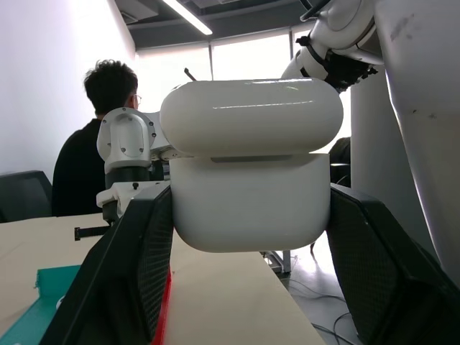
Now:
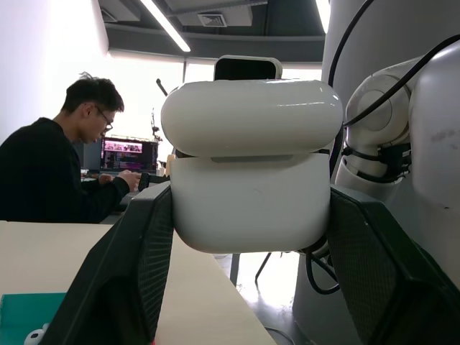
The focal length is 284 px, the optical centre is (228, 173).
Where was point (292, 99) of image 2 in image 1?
moved
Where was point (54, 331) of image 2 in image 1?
on the gripper
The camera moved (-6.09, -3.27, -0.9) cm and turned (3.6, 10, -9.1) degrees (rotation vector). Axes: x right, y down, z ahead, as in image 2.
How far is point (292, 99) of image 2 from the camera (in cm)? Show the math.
In image 1: it moved, so can't triangulate
Depth by eye ~ 7.4 cm
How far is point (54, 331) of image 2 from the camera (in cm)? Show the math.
In image 1: it moves with the camera, so can't triangulate
Depth by eye ~ 5.1 cm
